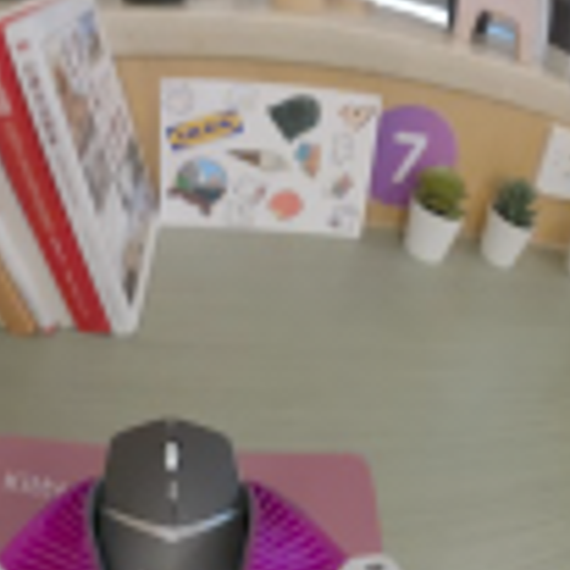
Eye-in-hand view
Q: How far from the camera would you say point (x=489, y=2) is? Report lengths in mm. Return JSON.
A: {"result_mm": 460}
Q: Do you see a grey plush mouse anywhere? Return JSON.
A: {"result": false}
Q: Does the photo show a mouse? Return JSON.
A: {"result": true}
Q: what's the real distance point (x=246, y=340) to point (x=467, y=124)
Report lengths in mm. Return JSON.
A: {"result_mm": 328}
